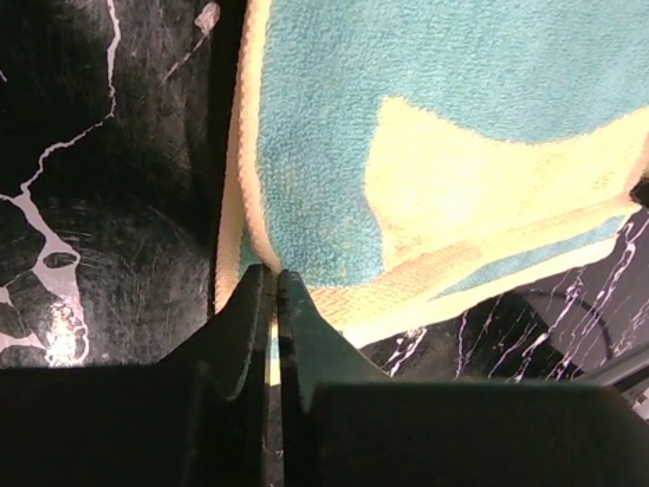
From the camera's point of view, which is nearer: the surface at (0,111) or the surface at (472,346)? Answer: surface at (0,111)
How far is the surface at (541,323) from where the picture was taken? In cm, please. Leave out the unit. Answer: 33.9
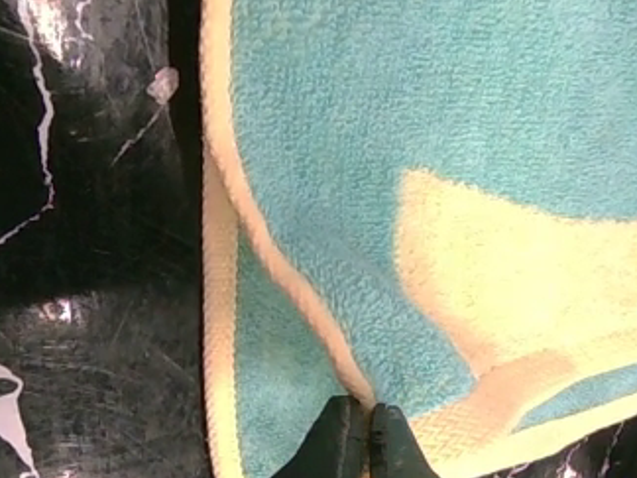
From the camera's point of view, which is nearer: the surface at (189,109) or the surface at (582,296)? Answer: surface at (189,109)
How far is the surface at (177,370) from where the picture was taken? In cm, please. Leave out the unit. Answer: 16.8
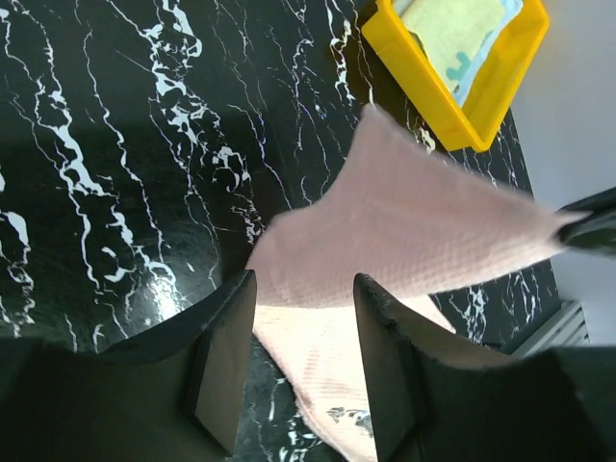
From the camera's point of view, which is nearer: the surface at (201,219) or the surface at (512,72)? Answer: surface at (201,219)
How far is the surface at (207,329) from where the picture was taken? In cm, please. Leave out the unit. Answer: 8.7
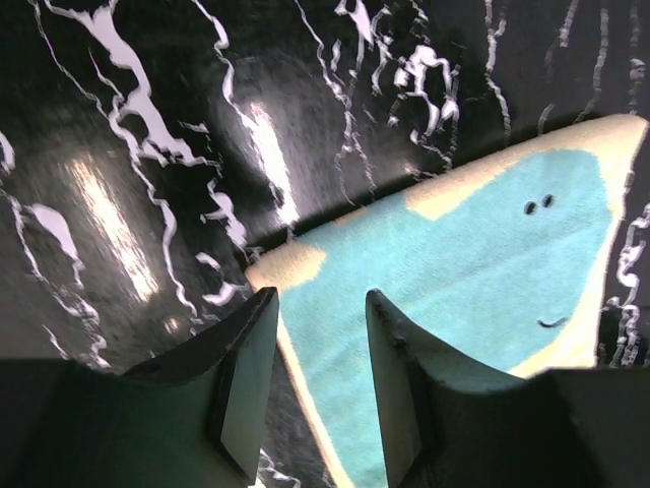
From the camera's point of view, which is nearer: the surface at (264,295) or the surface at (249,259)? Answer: surface at (264,295)
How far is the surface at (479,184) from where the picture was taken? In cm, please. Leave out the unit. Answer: 22.1
